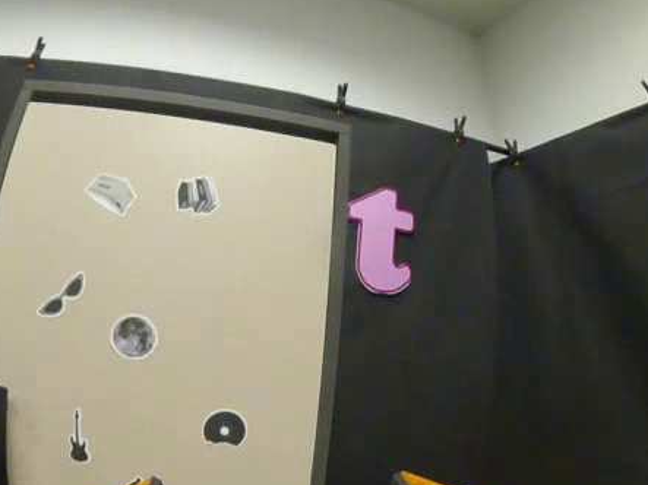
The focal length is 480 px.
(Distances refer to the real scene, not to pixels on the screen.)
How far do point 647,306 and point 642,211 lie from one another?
0.803 feet

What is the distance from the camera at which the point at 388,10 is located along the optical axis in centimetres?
176.2

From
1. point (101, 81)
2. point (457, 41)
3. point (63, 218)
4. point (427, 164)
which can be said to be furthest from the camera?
point (457, 41)

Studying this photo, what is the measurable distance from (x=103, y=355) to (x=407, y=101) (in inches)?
59.65

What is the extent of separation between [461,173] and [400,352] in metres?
0.608

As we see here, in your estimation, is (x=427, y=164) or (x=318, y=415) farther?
(x=427, y=164)

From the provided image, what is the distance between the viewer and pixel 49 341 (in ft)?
1.268

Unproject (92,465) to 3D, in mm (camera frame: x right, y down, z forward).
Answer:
(-228, 254, 375)

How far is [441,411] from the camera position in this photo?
3.626 feet

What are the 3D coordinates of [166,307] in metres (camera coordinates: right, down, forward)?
(-0.158, 0.074, 0.444)

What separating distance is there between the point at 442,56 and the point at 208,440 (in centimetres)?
188.6

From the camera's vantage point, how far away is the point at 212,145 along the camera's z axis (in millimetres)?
505

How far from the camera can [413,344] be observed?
1.124 meters

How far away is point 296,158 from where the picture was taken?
0.541m

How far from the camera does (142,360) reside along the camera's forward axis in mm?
423

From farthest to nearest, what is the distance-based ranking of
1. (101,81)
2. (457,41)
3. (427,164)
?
(457,41), (427,164), (101,81)

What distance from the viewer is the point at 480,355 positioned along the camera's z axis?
1186 mm

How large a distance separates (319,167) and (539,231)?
0.880 m

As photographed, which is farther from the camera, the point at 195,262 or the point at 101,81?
the point at 101,81

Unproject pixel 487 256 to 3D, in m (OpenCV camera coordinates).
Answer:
(0.466, 0.040, 1.263)

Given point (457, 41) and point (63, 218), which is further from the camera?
point (457, 41)

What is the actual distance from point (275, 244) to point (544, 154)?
104.1 cm

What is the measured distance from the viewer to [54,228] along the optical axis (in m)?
0.412
